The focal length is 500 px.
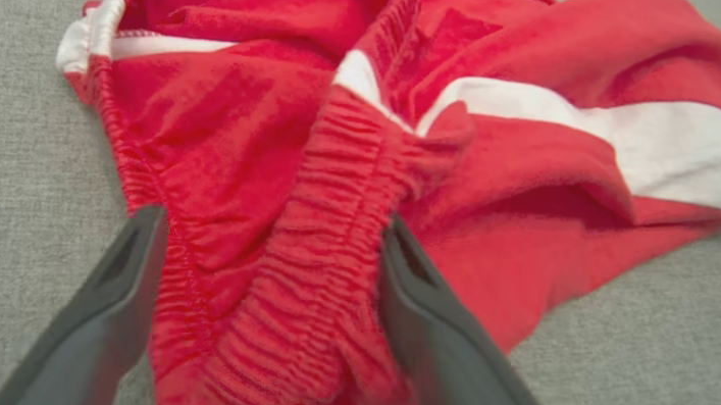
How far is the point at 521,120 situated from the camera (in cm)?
16.4

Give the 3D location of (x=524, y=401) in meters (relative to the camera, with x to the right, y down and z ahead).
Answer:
(0.021, 0.026, 0.071)

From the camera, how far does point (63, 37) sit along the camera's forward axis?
0.15 m

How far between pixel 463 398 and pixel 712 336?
0.16 meters

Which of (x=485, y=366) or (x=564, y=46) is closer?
(x=485, y=366)

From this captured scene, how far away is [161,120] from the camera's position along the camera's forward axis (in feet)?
0.48

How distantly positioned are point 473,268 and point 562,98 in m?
0.07

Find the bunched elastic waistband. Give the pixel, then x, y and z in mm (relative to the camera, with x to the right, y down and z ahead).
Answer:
(301, 291), at (-11, 17, 99)

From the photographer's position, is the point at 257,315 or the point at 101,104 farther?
the point at 101,104

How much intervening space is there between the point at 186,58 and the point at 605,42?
14.4 centimetres

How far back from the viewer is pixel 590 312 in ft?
0.59

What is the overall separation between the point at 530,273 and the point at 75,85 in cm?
15.2

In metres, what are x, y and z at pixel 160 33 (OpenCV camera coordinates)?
(-0.068, -0.059, 0.163)

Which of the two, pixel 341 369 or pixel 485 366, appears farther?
pixel 341 369

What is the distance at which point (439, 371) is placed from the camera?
7.7 cm

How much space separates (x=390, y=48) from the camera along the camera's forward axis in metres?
0.14

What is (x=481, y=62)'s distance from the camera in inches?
6.92

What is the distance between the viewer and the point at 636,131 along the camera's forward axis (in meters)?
0.20
